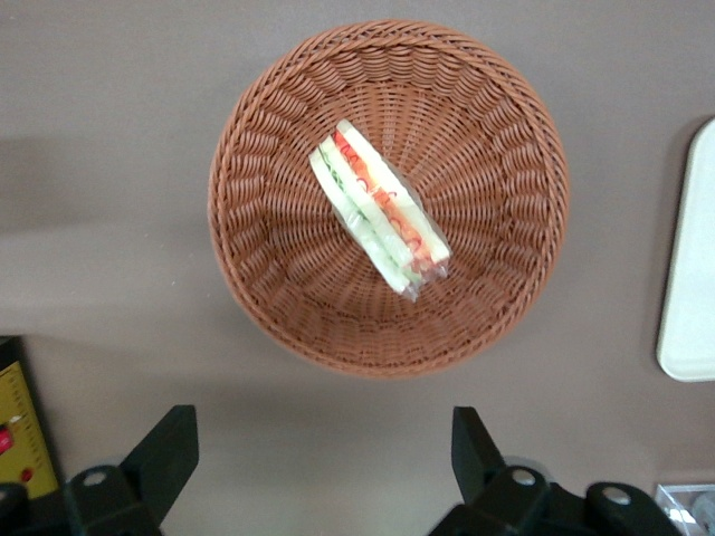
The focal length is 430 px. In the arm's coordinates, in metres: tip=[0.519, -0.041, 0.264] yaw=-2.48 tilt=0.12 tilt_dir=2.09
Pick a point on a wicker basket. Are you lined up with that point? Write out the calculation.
Wicker basket: pixel (438, 103)
Where the gripper would land: (350, 254)
Offset right in the picture ≈ 0.076 m
Offset up in the picture ≈ 0.132 m
Picture right, in the arm's axes = (cos(yaw), sin(yaw)) = (cos(-2.48), sin(-2.48)) = (-0.789, -0.614)
Picture up, in the arm's axes = (-sin(yaw), cos(yaw)) = (0.614, -0.789)
Move = offset right × picture right + offset up × picture up = 0.076 × (-0.789, -0.614) + 0.132 × (0.614, -0.789) = (0.021, -0.151) m
Goal = tip + move = (0.519, -0.041) + (0.021, -0.151) = (0.540, -0.192) m
Length of the move = √(0.021² + (-0.151)²) = 0.152 m
Lined up (within 0.02 m)? 0.152 ≥ 0.02, so no
